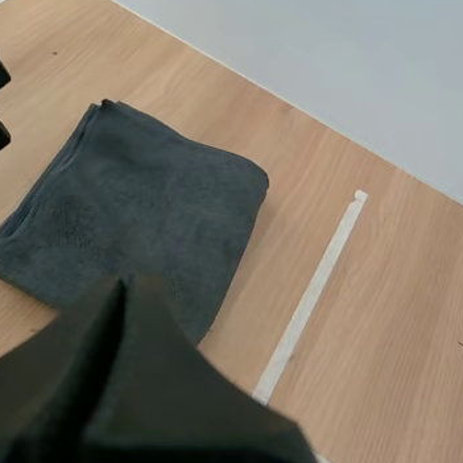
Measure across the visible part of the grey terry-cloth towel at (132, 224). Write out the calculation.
Real size: about 17.9 cm
Endpoints: (37, 181), (234, 270)
Apparent size = sqrt((234 - 37)^2 + (270 - 181)^2) = 216 px
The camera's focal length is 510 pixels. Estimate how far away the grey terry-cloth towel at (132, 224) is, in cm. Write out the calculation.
Distance from the camera = focal length * real size / apparent size = 510 * 17.9 / 216 = 42.3 cm
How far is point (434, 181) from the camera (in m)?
0.521
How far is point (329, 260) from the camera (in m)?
0.448
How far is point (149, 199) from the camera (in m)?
0.433
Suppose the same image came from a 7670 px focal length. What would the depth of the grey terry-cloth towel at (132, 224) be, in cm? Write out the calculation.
Distance from the camera = focal length * real size / apparent size = 7670 * 17.9 / 216 = 635.6 cm
